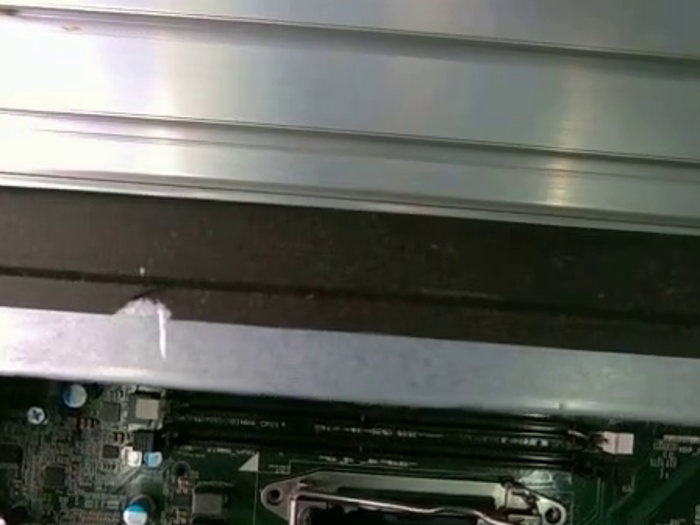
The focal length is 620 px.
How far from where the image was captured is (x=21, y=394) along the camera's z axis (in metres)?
0.200

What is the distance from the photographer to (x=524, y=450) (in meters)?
0.208

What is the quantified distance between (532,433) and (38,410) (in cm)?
16.6

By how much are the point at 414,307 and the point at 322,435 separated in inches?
6.08

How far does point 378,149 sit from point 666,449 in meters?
0.147

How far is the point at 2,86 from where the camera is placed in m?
0.231

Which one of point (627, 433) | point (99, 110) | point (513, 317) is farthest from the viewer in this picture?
point (99, 110)

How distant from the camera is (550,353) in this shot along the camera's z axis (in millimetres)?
61

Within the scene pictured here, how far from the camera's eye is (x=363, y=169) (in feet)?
0.789

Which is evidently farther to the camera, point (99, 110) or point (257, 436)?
point (99, 110)

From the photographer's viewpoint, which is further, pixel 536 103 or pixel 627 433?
pixel 536 103

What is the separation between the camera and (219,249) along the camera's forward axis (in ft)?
0.192

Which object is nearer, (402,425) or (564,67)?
(402,425)

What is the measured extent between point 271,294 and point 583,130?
0.696 feet

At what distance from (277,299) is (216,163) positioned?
188mm

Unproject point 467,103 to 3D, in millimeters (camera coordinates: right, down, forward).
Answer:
(44, -60, 240)

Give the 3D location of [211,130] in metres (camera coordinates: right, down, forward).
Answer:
(-0.053, -0.050, 0.236)

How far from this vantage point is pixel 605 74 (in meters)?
0.244

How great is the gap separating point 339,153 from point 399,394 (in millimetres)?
188

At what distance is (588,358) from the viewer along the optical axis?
6.1 cm

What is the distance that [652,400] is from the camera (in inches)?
2.43

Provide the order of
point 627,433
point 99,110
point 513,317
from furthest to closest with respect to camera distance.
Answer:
point 99,110 → point 627,433 → point 513,317

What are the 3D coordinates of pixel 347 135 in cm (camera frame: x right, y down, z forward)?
(-0.1, -4.8, 23.9)
